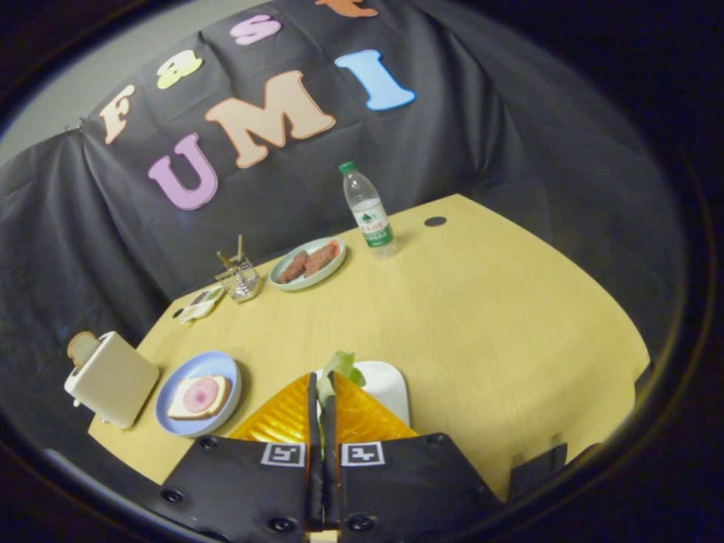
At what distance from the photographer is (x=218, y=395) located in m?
0.292

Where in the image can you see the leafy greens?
(342, 367)

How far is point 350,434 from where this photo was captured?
8.0cm

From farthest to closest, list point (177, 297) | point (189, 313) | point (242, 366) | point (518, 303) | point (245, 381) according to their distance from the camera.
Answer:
point (177, 297) > point (189, 313) > point (242, 366) > point (245, 381) > point (518, 303)

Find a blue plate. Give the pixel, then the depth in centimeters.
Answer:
[175, 389], 32.3 centimeters

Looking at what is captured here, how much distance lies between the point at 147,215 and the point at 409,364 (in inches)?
48.19

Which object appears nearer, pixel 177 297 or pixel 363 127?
pixel 363 127

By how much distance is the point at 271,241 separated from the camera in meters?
0.907

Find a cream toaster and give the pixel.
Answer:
(114, 378)

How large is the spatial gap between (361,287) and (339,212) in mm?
472

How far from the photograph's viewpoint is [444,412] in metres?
0.211

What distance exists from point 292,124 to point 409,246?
0.609m

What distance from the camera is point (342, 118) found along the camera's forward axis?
0.668m

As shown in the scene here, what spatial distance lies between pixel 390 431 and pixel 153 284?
130.6 cm

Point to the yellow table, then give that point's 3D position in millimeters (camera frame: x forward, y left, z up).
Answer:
(479,317), at (314, -166, -70)

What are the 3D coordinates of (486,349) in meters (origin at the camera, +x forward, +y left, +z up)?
(0.263, -0.157, -0.106)

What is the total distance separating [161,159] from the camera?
2.186 feet

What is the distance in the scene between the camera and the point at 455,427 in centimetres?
18.9

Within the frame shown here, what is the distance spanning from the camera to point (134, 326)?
2.377 ft

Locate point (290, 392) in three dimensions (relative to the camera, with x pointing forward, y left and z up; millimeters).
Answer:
(110, 35, -72)

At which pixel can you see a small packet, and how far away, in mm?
(201, 302), 666 mm

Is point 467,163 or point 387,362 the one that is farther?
point 467,163

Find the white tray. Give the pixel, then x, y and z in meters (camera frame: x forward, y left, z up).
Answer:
(387,386), at (0.258, -0.034, -0.152)
